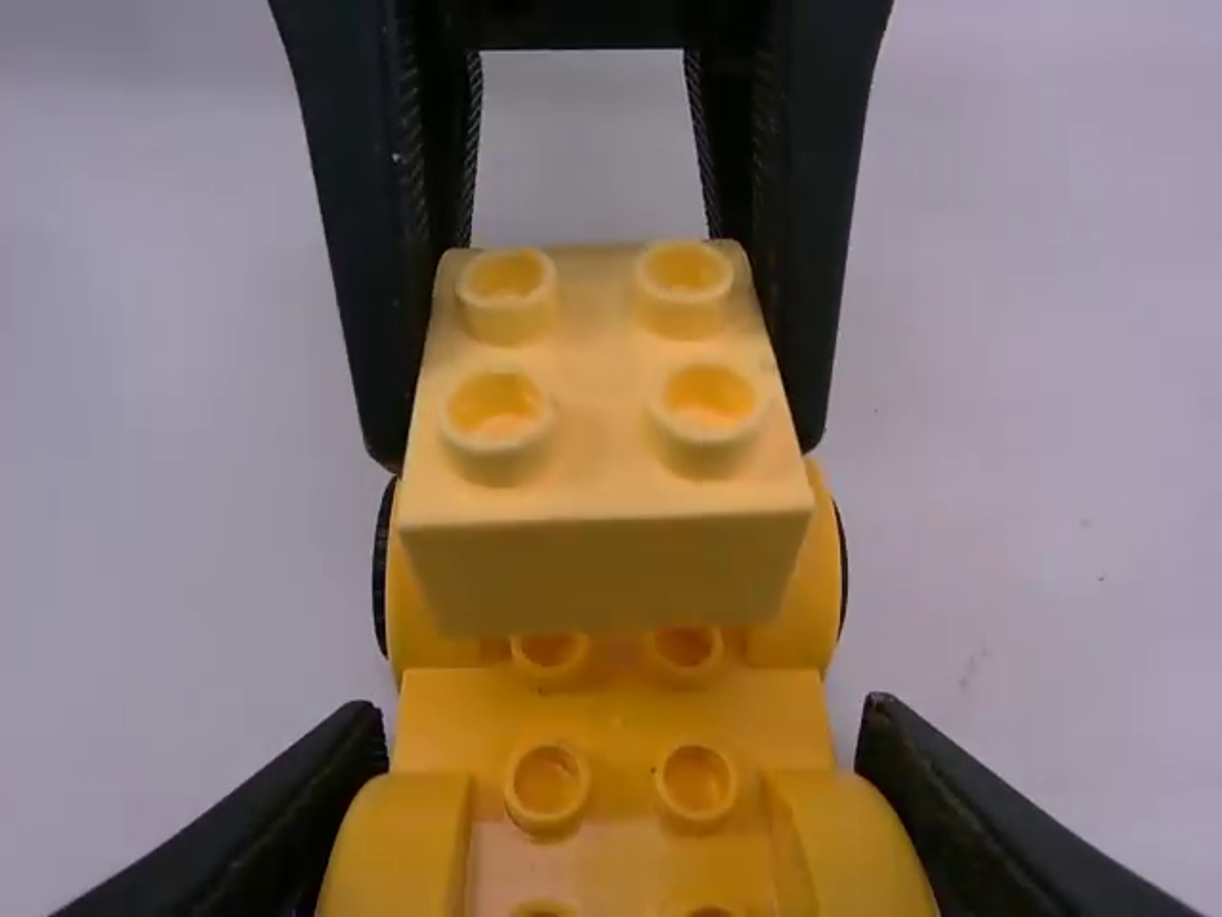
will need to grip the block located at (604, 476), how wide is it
It's about 1.3 inches across.
